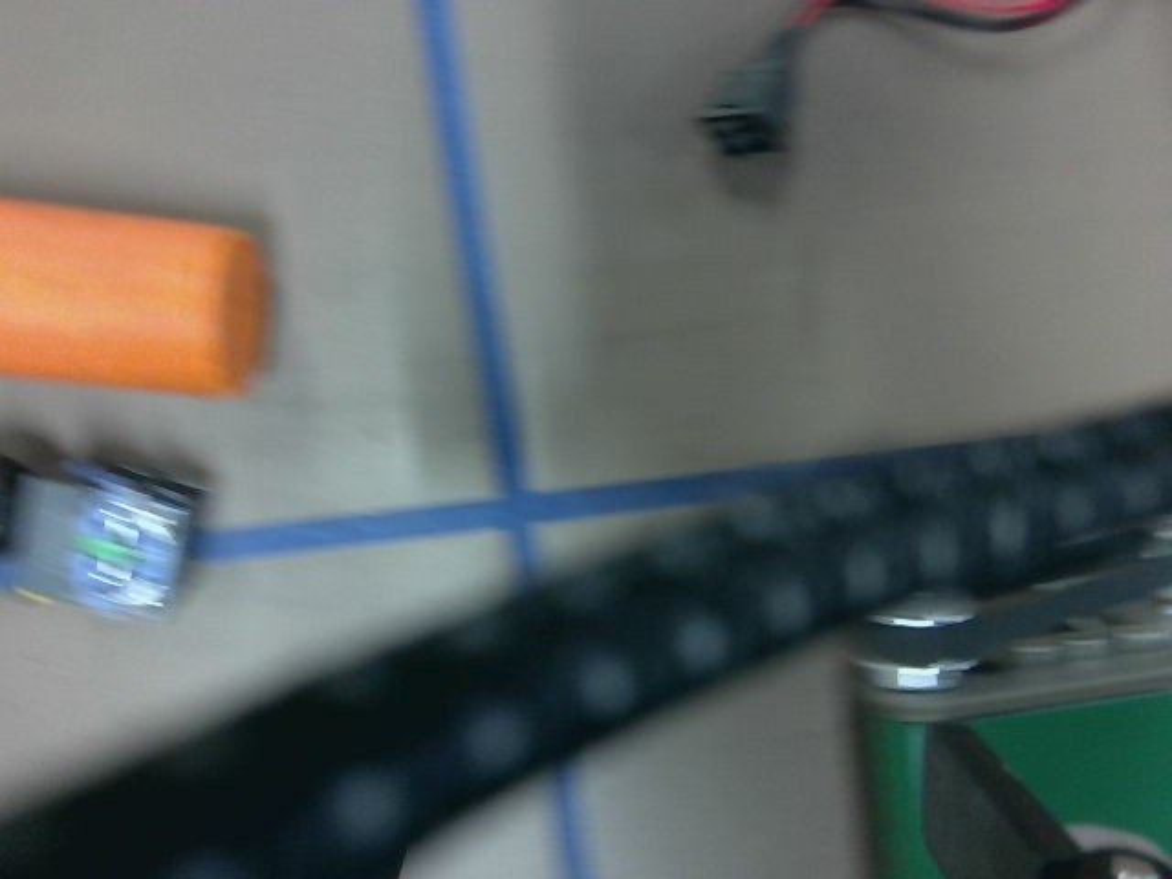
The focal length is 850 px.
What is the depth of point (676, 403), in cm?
26.7
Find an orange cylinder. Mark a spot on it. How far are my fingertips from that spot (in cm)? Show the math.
Where the fingertips would meet: pixel (656, 747), depth ≈ 16.0 cm
Orange cylinder: pixel (119, 301), depth ≈ 20.7 cm
Ahead = object depth − fingertip depth = 20.7 − 16.0 = 4.7 cm
Right of the fingertips ≈ -12.7 cm
Down from the fingertips ≈ -9.2 cm
Total distance = √(ahead² + right² + down²) = √(4.7² + (-12.7)² + (-9.2)²) = 16.4 cm
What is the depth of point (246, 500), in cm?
26.1
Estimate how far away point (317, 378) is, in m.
0.257
